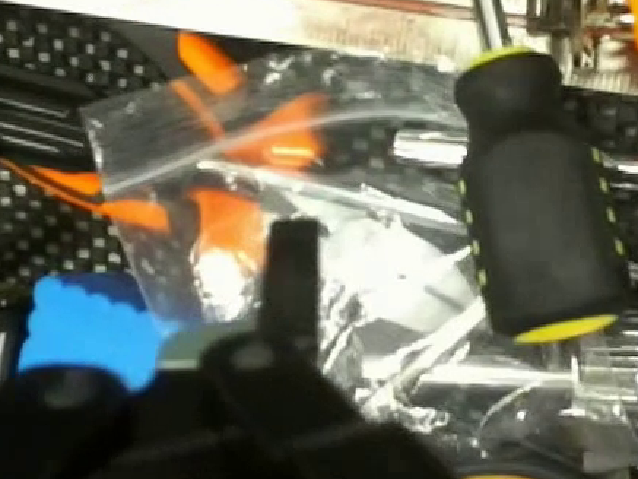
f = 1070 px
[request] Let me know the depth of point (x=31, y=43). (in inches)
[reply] 12.8 inches
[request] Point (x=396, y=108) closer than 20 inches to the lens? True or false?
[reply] true
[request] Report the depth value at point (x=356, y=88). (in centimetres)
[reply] 28.9 centimetres
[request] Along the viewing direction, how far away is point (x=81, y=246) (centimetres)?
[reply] 33.2 centimetres
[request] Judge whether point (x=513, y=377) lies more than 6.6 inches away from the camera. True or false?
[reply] true
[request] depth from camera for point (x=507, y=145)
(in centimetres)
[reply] 25.0 centimetres
